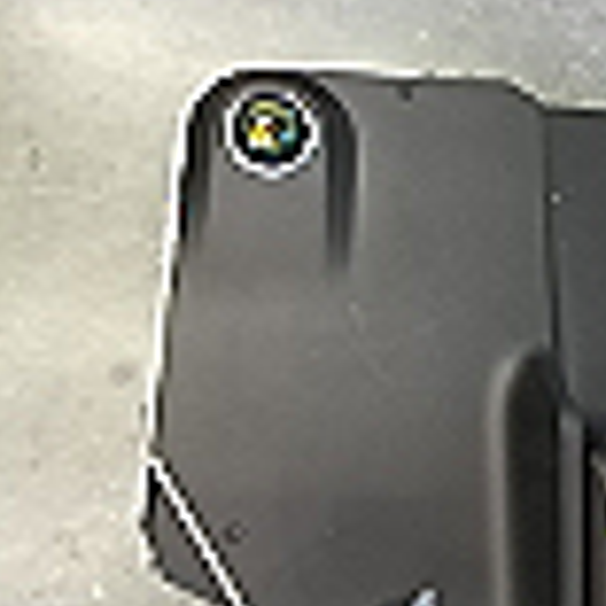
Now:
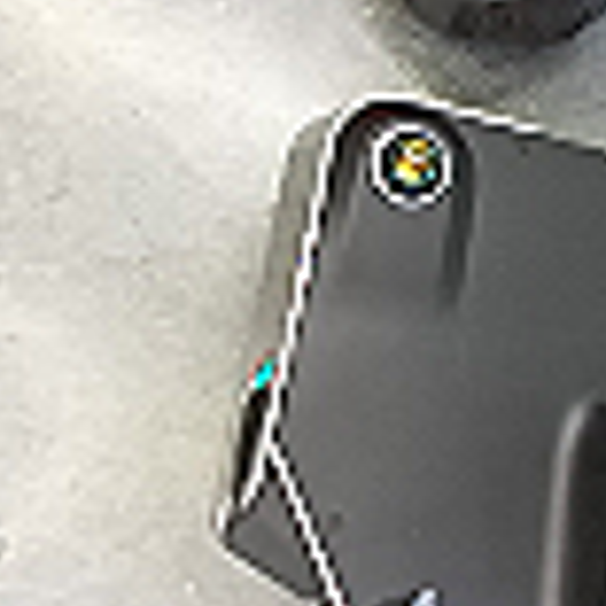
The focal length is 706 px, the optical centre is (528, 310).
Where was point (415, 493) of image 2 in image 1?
[325, 487]
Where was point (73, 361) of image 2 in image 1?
[43, 417]
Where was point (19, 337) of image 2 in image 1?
out of view
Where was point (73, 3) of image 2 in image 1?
out of view
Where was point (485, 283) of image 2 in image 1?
[378, 244]
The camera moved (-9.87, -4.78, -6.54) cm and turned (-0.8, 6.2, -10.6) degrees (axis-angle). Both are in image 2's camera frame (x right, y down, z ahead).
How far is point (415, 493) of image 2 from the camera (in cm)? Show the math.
In image 1: (325, 487)
Lens distortion: small
With the camera's turn undone = (325, 487) rotated by (0.8, -6.2, 10.6) degrees = (211, 435)
Parallax in x = 211 - 415 = -204 px
Pixels from centre = 211 - 528 = -317 px
Depth = (focal length · move right - pixels from centre · move ahead) / parallax = (706 · (-9.87) - (-317) · (-6.54)) / (-204) = (-6968.22 - 2073.18) / (-204) = -9041.4 / (-204) = 44.3 cm
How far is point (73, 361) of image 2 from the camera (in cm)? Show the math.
In image 1: (43, 417)
Lens distortion: small
With the camera's turn undone = (43, 417) rotated by (0.8, -6.2, 10.6) degrees = (-90, 310)
Parallax in x = -90 - 73 = -163 px
Pixels from centre = -90 - 528 = -618 px
Depth = (focal length · move right - pixels from centre · move ahead) / parallax = (706 · (-9.87) - (-618) · (-6.54)) / (-163) = (-6968.22 - 4041.72) / (-163) = -11009.94 / (-163) = 67.5 cm
